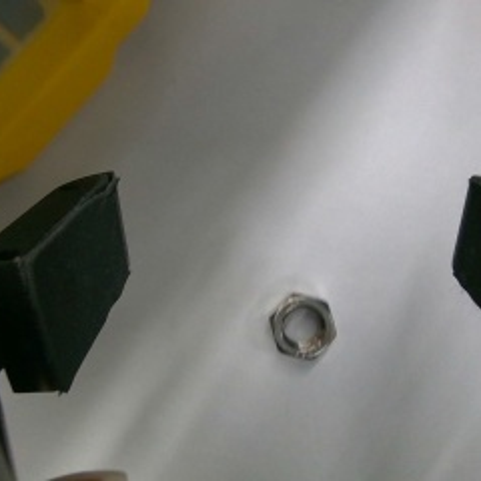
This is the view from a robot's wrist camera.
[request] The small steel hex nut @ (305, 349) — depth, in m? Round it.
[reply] approximately 0.15 m
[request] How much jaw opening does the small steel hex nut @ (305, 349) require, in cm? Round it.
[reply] approximately 2 cm
